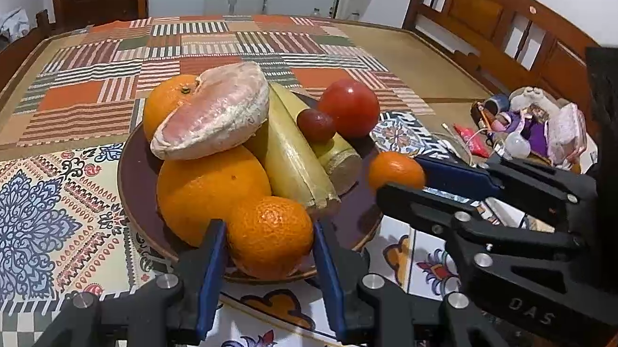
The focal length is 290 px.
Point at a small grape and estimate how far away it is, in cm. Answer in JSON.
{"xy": [315, 122], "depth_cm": 18.6}
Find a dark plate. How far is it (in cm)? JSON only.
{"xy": [133, 175], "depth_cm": 18.0}
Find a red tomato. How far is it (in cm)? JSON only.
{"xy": [349, 107], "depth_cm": 20.8}
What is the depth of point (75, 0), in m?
1.817
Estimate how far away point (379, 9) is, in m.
1.706
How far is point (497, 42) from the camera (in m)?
0.941
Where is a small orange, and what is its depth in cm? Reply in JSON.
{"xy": [270, 236], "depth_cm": 10.5}
